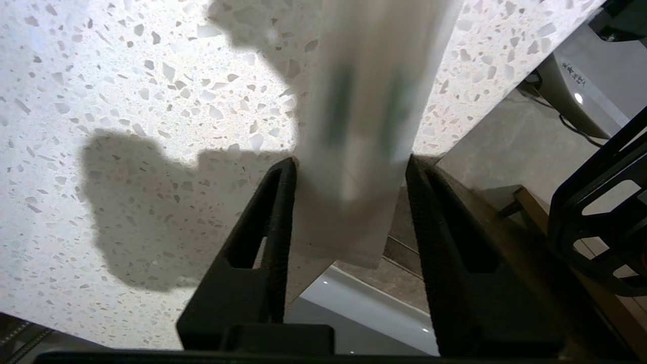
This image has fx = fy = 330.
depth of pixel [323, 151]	12.3 cm
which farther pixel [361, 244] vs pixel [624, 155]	pixel [624, 155]
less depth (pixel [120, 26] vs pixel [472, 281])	pixel [472, 281]
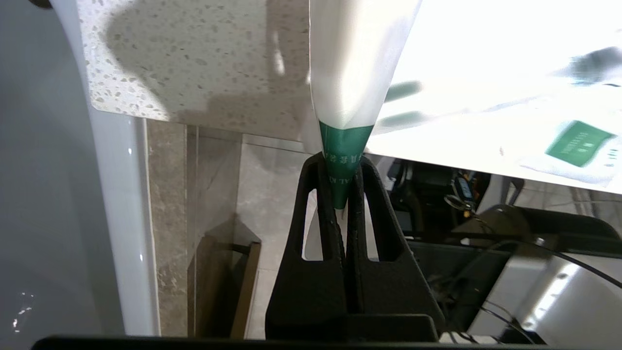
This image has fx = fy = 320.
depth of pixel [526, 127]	22.5 cm
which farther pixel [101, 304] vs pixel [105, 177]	pixel [101, 304]
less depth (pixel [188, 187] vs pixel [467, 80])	pixel [467, 80]
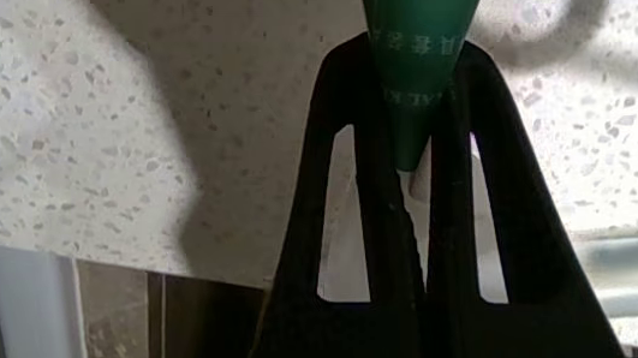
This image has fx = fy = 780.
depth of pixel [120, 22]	20.5 cm
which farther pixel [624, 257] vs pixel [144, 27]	pixel [624, 257]
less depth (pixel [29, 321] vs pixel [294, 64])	pixel [294, 64]
